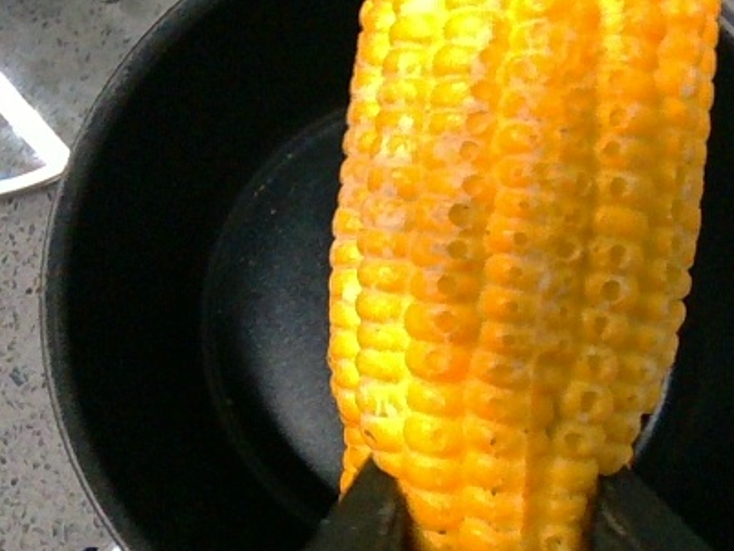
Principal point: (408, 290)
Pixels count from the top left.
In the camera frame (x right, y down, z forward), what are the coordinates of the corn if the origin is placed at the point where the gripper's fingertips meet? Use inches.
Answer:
(0.2, -1.2, -0.7)
